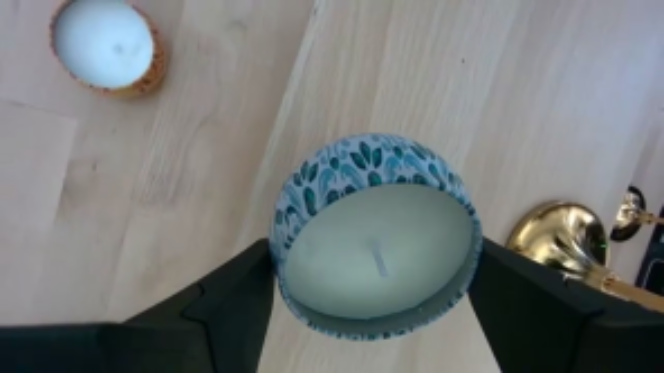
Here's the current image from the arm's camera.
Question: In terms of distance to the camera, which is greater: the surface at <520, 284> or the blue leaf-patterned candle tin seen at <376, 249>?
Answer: The blue leaf-patterned candle tin seen at <376, 249>.

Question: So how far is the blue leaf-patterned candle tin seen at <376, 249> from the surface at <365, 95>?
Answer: About 0.069 meters apart.

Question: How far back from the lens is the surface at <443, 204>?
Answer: Close to 0.093 meters.

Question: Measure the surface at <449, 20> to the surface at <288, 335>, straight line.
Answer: Estimated: 0.153 meters.

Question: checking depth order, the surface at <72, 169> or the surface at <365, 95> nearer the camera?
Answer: Going with the surface at <365, 95>.

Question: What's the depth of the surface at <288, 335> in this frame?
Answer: The camera is 0.145 meters from the surface at <288, 335>.

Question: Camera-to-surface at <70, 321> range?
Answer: Roughly 0.252 meters.

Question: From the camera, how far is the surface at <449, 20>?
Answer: Depth: 0.145 meters.

